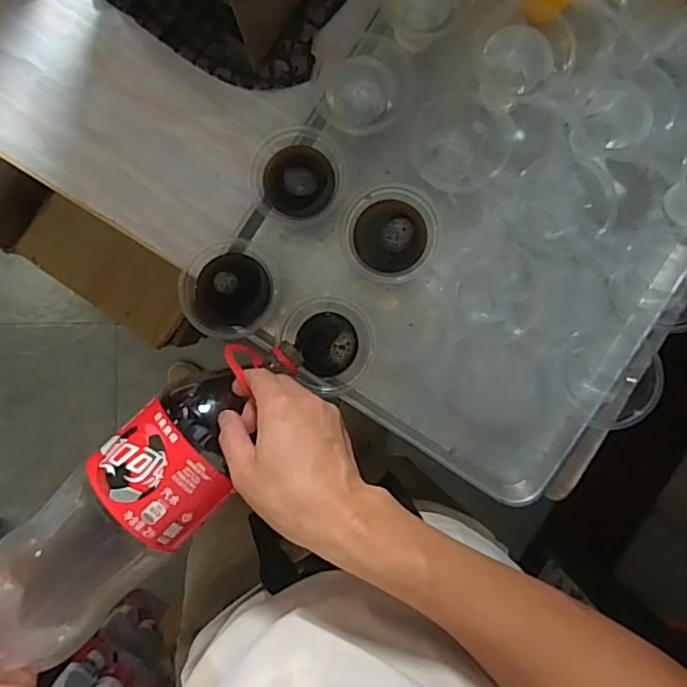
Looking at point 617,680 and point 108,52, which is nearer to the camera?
point 617,680

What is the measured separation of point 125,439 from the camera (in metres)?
0.449

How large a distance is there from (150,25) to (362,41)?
0.760ft

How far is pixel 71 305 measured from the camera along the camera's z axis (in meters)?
1.405

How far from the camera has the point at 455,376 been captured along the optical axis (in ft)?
1.966

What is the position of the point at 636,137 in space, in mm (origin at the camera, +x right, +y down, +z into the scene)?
(276, -197, 538)

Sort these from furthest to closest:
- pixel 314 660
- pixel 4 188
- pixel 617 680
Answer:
pixel 4 188, pixel 314 660, pixel 617 680

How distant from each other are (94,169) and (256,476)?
1.371ft

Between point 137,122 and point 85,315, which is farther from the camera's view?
point 85,315

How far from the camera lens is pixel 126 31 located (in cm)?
59.4

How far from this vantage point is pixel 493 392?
0.602 metres

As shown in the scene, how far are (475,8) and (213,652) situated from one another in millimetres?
653

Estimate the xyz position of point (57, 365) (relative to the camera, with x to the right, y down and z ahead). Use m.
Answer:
(-0.722, 0.051, 1.416)

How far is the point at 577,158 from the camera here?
0.588m

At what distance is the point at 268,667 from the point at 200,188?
1.476ft

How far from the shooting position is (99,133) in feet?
1.960

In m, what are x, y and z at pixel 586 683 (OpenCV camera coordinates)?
(0.128, 0.179, 0.315)

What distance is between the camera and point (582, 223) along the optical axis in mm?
577

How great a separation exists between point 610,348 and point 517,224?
0.157m

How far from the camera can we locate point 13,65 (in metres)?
0.600

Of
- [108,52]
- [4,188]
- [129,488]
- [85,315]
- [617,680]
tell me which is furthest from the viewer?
[85,315]
